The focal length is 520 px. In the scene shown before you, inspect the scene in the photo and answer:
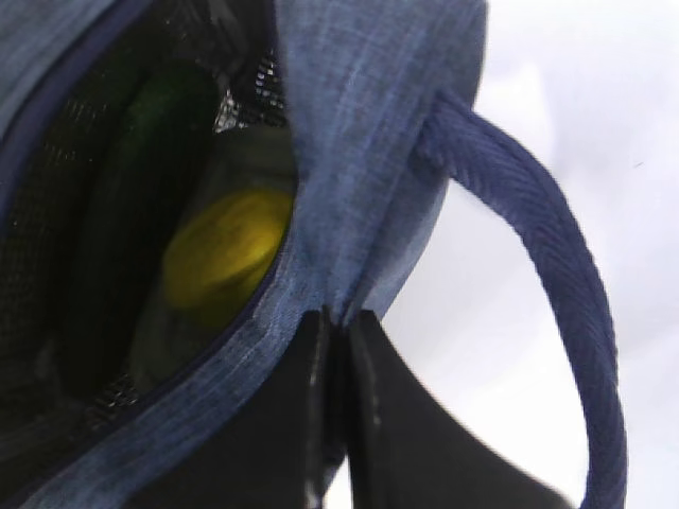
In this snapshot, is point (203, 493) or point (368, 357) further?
point (368, 357)

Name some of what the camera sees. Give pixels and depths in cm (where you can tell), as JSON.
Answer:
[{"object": "lemon", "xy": [225, 256]}, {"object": "lunch bag", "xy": [361, 159]}, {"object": "cucumber", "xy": [139, 203]}, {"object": "white worktop", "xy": [594, 86], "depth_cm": 30.7}]

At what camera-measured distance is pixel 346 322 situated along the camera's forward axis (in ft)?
0.364

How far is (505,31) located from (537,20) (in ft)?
0.064

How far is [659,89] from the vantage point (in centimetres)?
30.3

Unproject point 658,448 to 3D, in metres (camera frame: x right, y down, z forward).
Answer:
(0.171, 0.115, 0.283)

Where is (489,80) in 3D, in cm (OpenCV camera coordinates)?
(8.8, -9.3, 31.4)

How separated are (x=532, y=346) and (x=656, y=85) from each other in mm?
167

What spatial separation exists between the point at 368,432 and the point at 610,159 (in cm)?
28.3

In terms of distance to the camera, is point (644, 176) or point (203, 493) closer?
point (203, 493)

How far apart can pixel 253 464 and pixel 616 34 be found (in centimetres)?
33.3

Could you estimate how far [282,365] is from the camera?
0.299 ft

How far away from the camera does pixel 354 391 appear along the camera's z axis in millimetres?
92

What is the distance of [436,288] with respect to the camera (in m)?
0.305

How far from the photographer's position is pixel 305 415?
3.01 inches

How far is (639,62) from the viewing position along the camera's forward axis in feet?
1.002

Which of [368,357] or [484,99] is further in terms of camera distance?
[484,99]

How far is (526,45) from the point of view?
1.029ft
